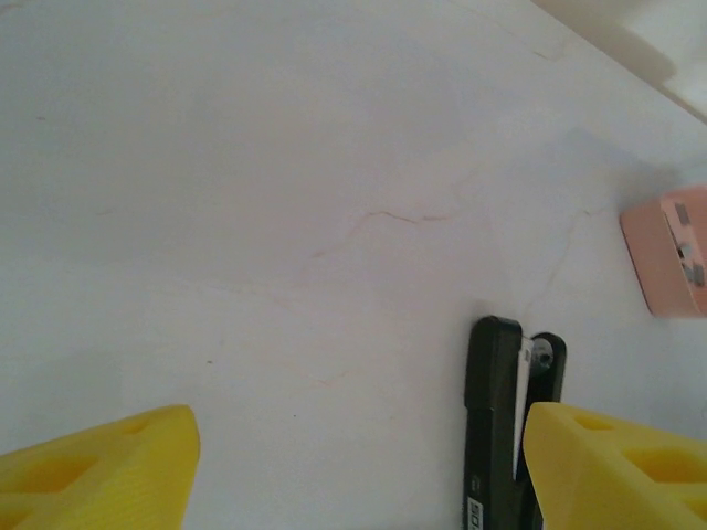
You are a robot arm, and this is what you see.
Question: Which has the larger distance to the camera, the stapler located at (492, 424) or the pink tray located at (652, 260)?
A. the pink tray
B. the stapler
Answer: A.

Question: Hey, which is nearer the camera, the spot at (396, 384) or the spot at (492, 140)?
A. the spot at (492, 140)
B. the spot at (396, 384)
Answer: B.

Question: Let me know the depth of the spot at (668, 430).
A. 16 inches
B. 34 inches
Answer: A.

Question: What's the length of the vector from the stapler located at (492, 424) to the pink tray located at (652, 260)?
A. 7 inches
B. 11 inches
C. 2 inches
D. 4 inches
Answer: B.

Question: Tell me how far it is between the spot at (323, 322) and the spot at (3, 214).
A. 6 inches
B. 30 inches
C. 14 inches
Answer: A.

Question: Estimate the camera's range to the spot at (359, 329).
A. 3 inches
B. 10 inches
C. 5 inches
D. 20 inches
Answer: B.

